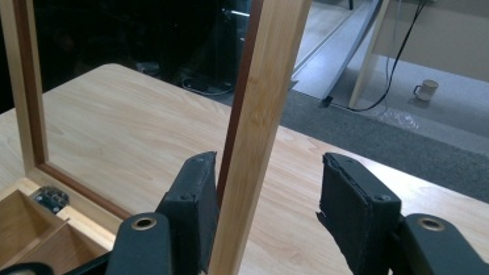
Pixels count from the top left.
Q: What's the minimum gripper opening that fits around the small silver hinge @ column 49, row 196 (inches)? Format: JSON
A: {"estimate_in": 0.7}
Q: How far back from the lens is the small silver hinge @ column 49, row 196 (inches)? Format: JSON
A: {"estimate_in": 10.1}
